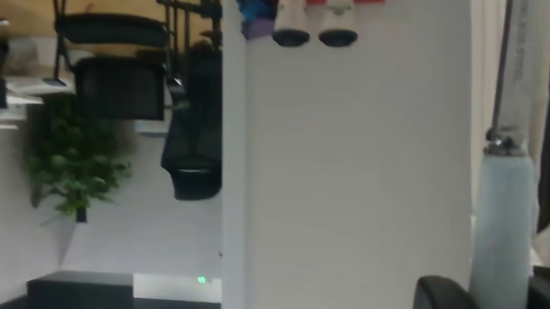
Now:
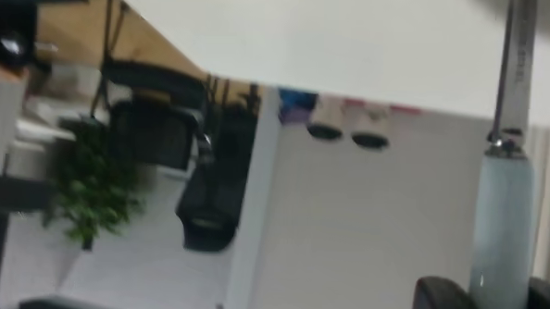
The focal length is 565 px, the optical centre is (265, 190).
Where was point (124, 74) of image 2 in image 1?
[80, 28]
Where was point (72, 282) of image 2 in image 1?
[74, 255]
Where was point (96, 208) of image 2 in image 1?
[83, 179]
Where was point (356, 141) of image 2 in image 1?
[324, 42]
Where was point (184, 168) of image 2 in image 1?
[161, 119]
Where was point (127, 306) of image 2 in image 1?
[133, 269]
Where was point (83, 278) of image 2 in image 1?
[85, 250]
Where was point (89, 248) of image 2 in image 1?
[83, 219]
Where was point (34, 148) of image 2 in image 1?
[6, 128]
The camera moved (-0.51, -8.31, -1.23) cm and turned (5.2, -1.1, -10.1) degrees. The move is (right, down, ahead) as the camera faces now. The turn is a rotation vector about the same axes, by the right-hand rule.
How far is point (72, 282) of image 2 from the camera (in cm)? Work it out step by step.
In image 1: (74, 255)
Lens distortion: small
Without the rotation = (74, 255) rotated by (-5.2, 1.1, 10.1) degrees = (71, 273)
Shift in y = 273 - 282 = -9 px, too small to triangulate
Depth ≈ 573.8 cm
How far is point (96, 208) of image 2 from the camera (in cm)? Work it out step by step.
In image 1: (83, 179)
Lens distortion: small
Without the rotation = (83, 179) rotated by (-5.2, 1.1, 10.1) degrees = (95, 199)
Shift in y = 199 - 208 = -9 px, too small to triangulate
Depth ≈ 557.6 cm
